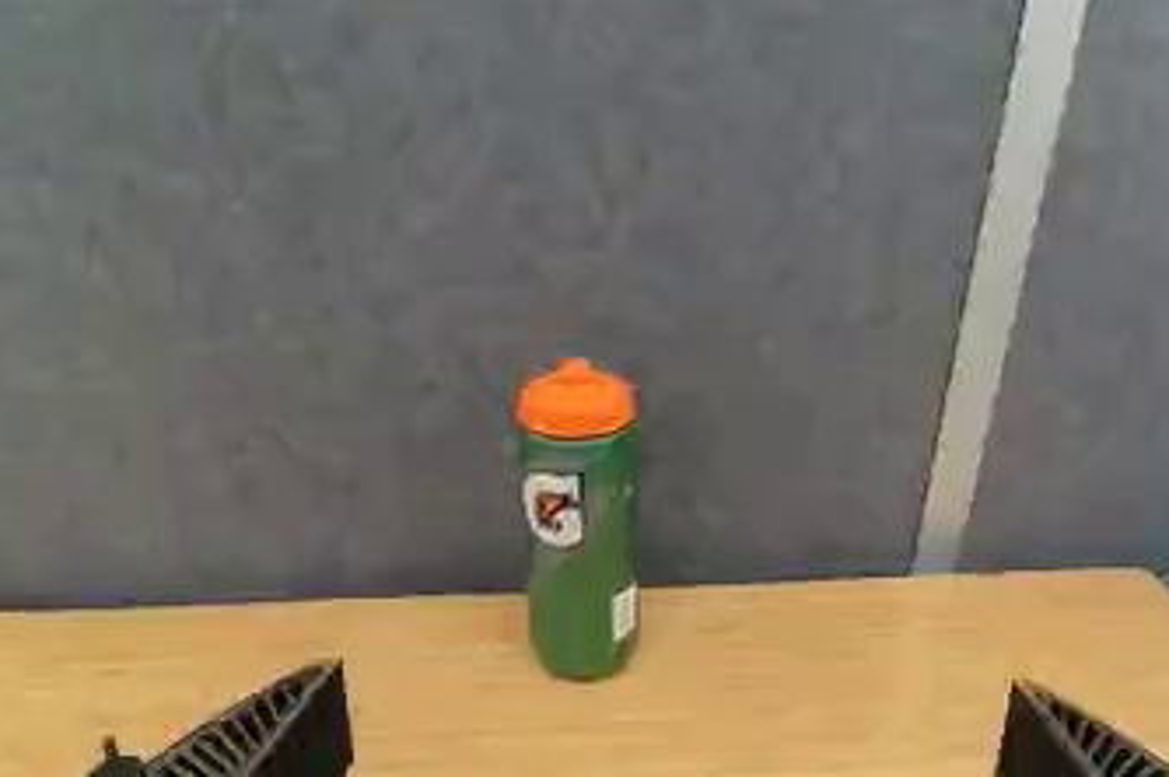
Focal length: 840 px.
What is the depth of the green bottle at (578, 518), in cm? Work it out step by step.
Physical size: about 6.4 cm
Opposite edges: (526, 518), (631, 518)
Size in pixels = 631 - 526 = 105 px
Depth = focal length * physical size / size in pixels = 840 * 6.4 / 105 = 51.2 cm
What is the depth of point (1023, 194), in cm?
58.0
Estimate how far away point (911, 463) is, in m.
0.679
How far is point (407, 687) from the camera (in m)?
0.569
